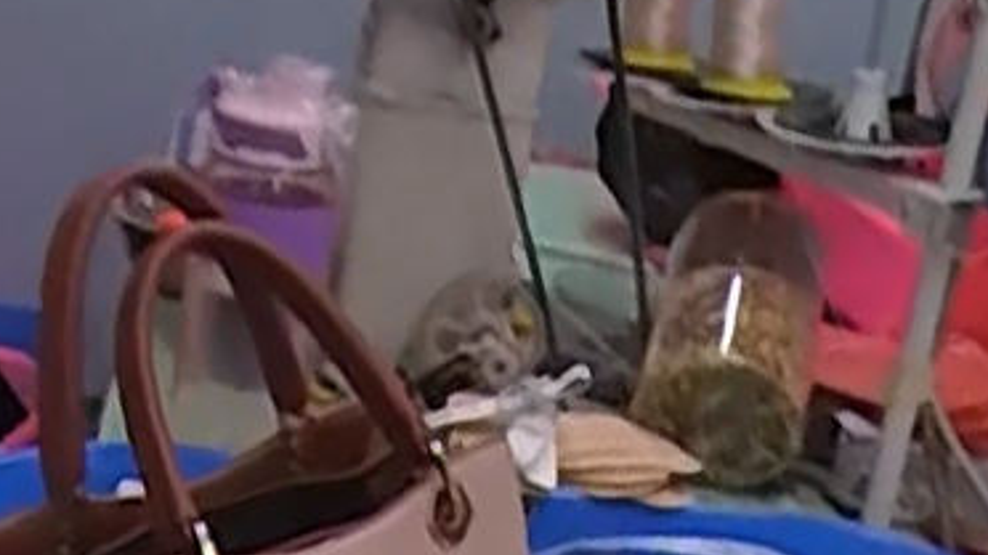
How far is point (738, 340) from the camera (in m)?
1.078
